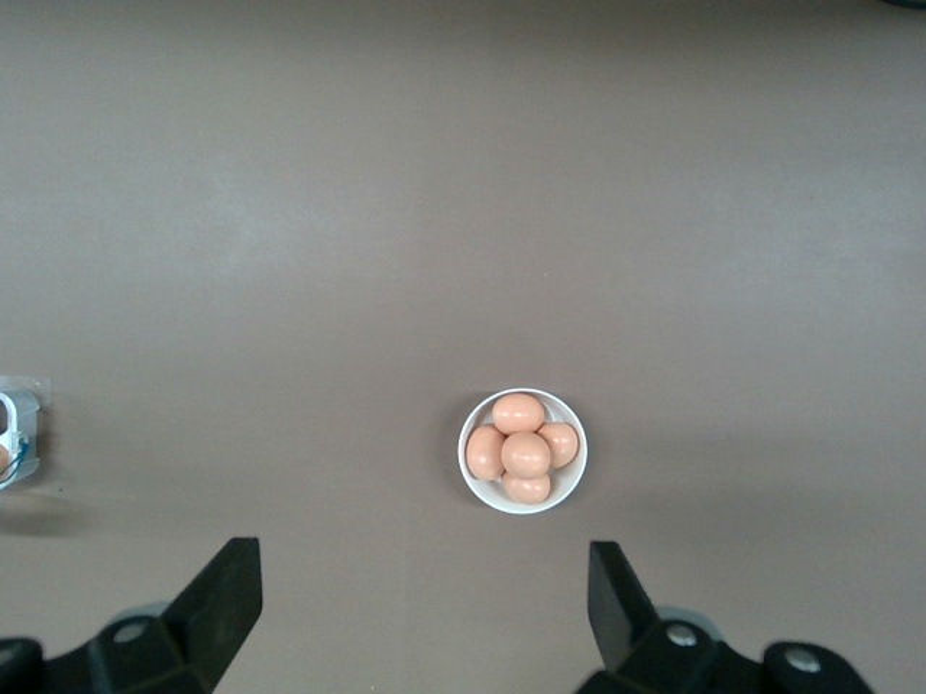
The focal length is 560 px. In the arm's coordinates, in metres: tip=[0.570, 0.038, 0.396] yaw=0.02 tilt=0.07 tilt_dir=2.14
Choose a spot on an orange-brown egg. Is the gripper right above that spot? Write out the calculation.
Orange-brown egg: pixel (560, 437)
Going straight down, the gripper lands at: (466, 386)
Gap right in the image ≈ 0.087 m
Gap up in the image ≈ -0.042 m
Image right, in the arm's axes = (cos(yaw), sin(yaw)) = (cos(0.02), sin(0.02)) = (1.000, 0.020)
Image up, in the arm's axes = (-sin(yaw), cos(yaw)) = (-0.020, 1.000)
Move = gap right × image right + gap up × image up = 0.087 × (1.000, 0.020) + (-0.042) × (-0.020, 1.000) = (0.088, -0.040) m
Goal = tip + move = (0.570, 0.038) + (0.088, -0.040) = (0.658, -0.002) m
Length of the move = √(0.088² + (-0.040)²) = 0.097 m
Lined up (within 0.02 m)? 0.097 ≥ 0.02, so no
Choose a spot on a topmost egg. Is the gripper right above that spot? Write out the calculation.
Topmost egg: pixel (515, 411)
Going straight down, the gripper lands at: (466, 386)
Gap right in the image ≈ 0.046 m
Gap up in the image ≈ -0.017 m
Image right, in the arm's axes = (cos(yaw), sin(yaw)) = (cos(0.02), sin(0.02)) = (1.000, 0.020)
Image up, in the arm's axes = (-sin(yaw), cos(yaw)) = (-0.020, 1.000)
Move = gap right × image right + gap up × image up = 0.046 × (1.000, 0.020) + (-0.017) × (-0.020, 1.000) = (0.046, -0.016) m
Goal = tip + move = (0.570, 0.038) + (0.046, -0.016) = (0.616, 0.022) m
Length of the move = √(0.046² + (-0.016)²) = 0.049 m
Lined up (within 0.02 m)? 0.049 ≥ 0.02, so no
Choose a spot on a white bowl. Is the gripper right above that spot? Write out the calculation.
White bowl: pixel (565, 477)
Going straight down, the gripper lands at: (466, 386)
Gap right in the image ≈ 0.092 m
Gap up in the image ≈ -0.083 m
Image right, in the arm's axes = (cos(yaw), sin(yaw)) = (cos(0.02), sin(0.02)) = (1.000, 0.020)
Image up, in the arm's axes = (-sin(yaw), cos(yaw)) = (-0.020, 1.000)
Move = gap right × image right + gap up × image up = 0.092 × (1.000, 0.020) + (-0.083) × (-0.020, 1.000) = (0.094, -0.081) m
Goal = tip + move = (0.570, 0.038) + (0.094, -0.081) = (0.664, -0.043) m
Length of the move = √(0.094² + (-0.081)²) = 0.124 m
Lined up (within 0.02 m)? 0.124 ≥ 0.02, so no
